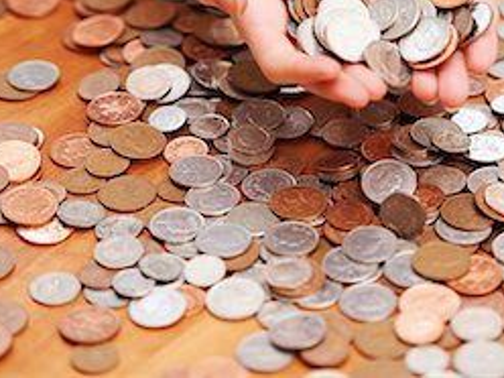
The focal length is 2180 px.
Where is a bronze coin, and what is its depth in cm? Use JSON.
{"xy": [442, 261], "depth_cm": 94.4}
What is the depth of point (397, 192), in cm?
97.8
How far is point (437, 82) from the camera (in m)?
0.989
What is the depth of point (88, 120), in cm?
103.3
